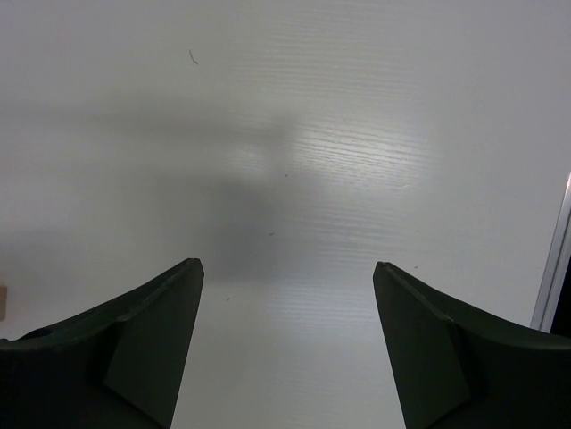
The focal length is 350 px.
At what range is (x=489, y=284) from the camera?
0.304 metres

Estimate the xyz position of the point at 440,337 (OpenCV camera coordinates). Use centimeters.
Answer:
(3.6, 2.9, 8.4)

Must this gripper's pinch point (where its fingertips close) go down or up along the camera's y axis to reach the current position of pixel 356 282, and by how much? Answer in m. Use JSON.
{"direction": "down", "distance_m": 0.033}

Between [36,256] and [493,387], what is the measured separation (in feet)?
1.082

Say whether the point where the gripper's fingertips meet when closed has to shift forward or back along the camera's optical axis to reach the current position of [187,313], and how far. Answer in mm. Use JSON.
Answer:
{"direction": "back", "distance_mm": 20}

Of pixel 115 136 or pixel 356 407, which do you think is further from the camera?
pixel 356 407

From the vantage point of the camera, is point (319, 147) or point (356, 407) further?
point (356, 407)

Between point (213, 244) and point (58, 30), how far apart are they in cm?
19.2

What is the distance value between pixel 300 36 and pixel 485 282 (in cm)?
25.5

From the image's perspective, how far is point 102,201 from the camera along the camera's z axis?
10.89 inches

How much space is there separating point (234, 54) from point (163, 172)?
10.4cm

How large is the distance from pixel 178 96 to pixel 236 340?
20.6cm

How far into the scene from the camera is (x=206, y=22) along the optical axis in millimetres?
254

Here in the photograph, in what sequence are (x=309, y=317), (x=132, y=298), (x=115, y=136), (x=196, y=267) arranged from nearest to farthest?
(x=132, y=298), (x=196, y=267), (x=115, y=136), (x=309, y=317)

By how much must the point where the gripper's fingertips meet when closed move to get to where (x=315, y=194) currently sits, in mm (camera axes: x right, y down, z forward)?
(21, -41, 133)

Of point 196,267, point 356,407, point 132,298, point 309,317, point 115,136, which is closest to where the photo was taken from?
point 132,298

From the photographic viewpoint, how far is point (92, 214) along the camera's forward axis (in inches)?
10.95

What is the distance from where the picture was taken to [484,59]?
0.267 meters

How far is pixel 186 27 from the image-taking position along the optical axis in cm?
25.4

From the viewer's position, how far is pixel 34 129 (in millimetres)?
264

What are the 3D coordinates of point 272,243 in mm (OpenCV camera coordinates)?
(-16, 20, 289)

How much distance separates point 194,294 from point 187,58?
0.195 m

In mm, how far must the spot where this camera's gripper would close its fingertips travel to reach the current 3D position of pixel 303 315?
167

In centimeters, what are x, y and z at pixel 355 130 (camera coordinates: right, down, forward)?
(5.0, -6.8, 27.4)

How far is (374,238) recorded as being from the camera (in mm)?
292

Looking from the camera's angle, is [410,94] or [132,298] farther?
[410,94]

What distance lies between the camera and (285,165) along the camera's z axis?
277 millimetres
